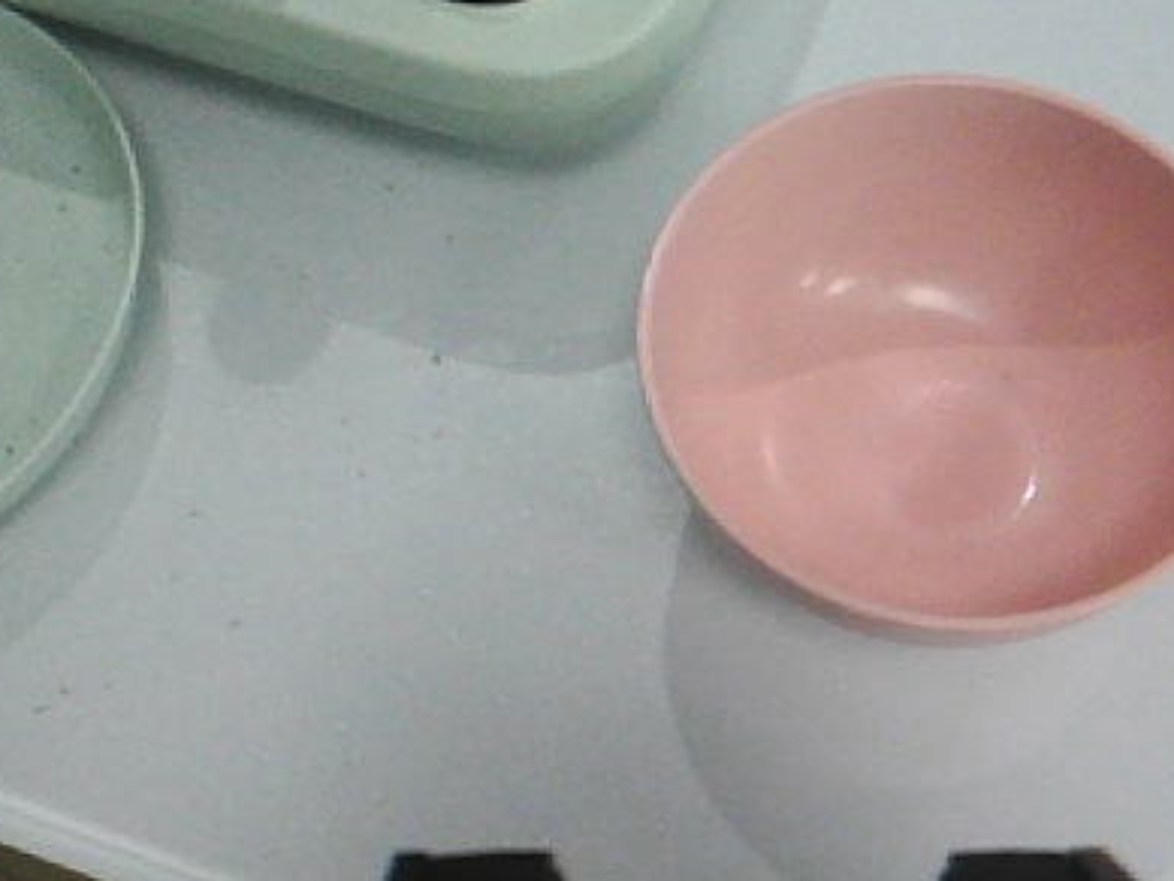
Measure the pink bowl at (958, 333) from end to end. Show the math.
Real size ≈ 12.9 cm
Edge pixels: (744, 142), (1164, 562)
Apparent size = sqrt((1164 - 744)^2 + (562 - 142)^2) = 594 px
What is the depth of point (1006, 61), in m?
0.41
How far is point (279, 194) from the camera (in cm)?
39.6
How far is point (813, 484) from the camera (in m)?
0.35
